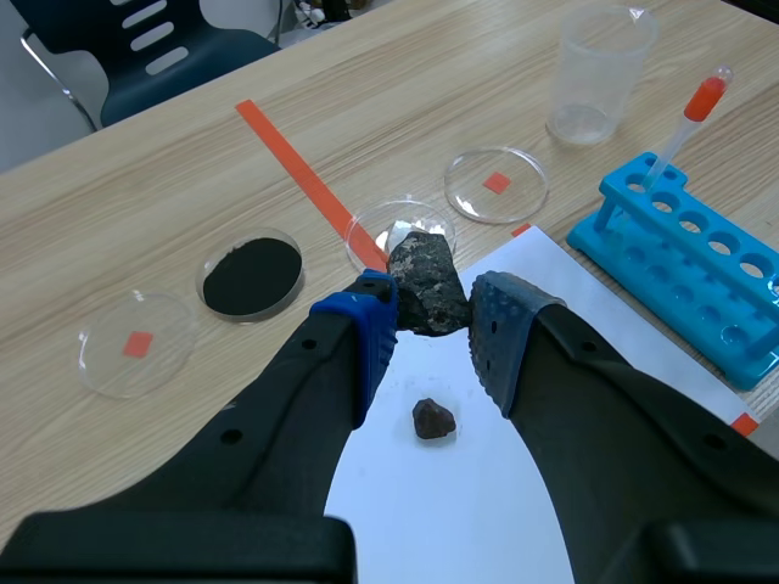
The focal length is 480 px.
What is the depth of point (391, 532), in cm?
28.5
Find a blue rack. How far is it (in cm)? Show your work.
Location: (718, 310)
Edges: (655, 312), (732, 223)
Span in the image = sqrt((732 - 655)**2 + (312 - 223)**2) = 118 px
Physical span ~ 7.7 cm
Depth = focal length * physical span / span in the image = 480 * 7.7 / 118 = 31.3 cm
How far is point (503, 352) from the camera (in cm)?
12.8
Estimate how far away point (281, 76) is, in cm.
54.0
